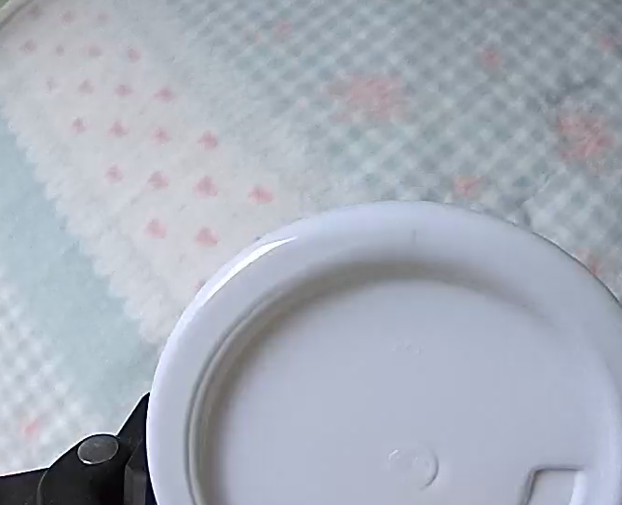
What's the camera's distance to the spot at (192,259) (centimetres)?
About 39.4 centimetres from the camera.

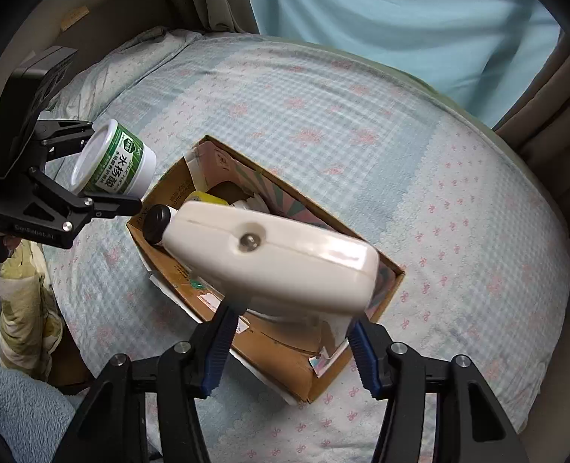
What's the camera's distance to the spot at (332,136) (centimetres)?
About 38.5 centimetres from the camera.

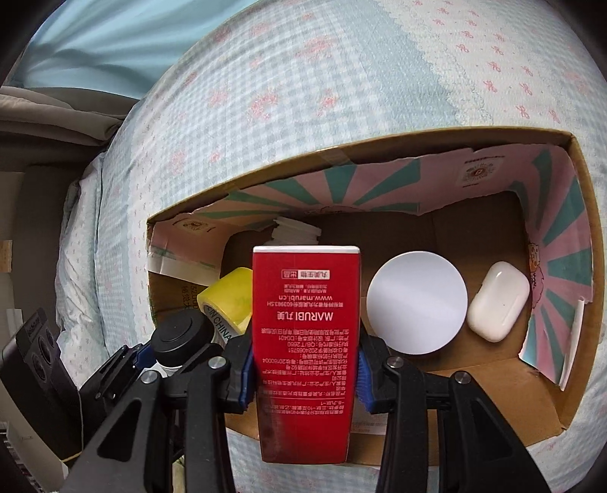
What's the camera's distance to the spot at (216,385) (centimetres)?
About 7.1 centimetres from the camera.

